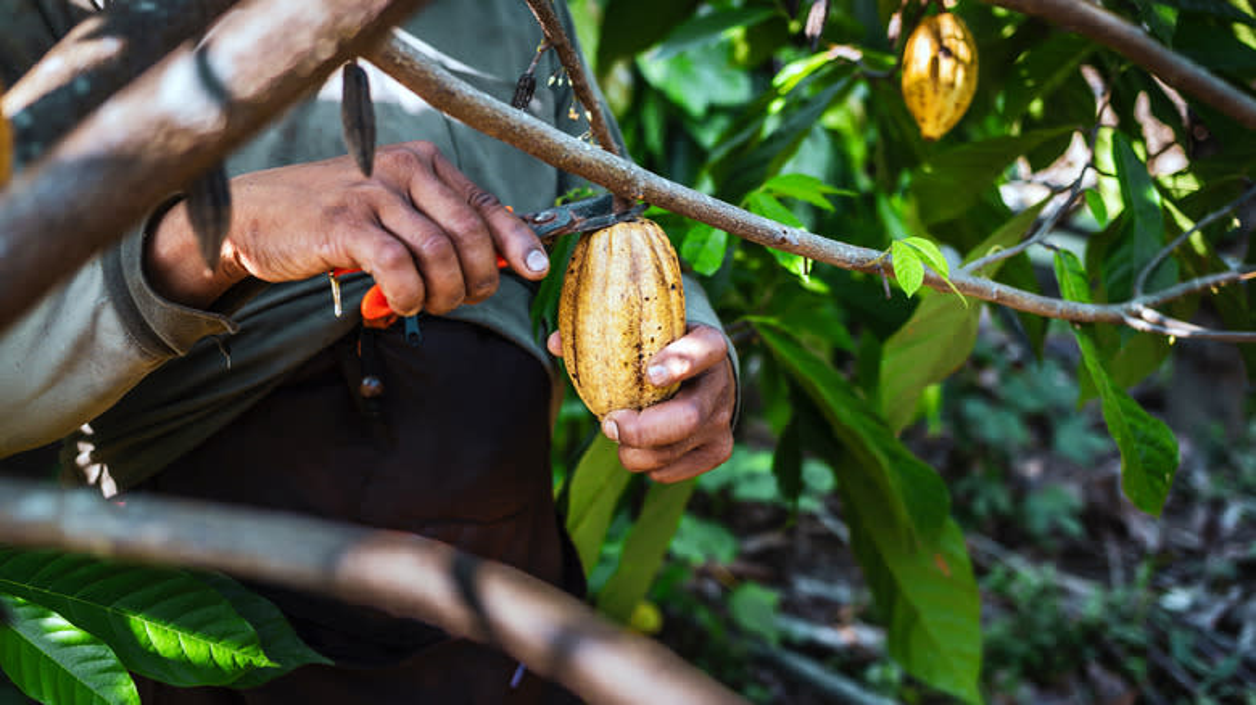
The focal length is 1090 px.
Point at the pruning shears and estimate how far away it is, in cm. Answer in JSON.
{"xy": [537, 222], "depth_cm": 52.3}
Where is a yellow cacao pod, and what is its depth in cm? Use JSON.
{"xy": [620, 314], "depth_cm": 53.8}
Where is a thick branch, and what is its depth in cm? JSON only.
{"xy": [704, 205], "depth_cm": 48.7}
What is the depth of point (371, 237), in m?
0.471
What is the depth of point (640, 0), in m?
0.894
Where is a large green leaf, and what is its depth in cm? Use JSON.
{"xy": [1123, 409], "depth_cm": 64.9}
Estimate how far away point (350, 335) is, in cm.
65.6
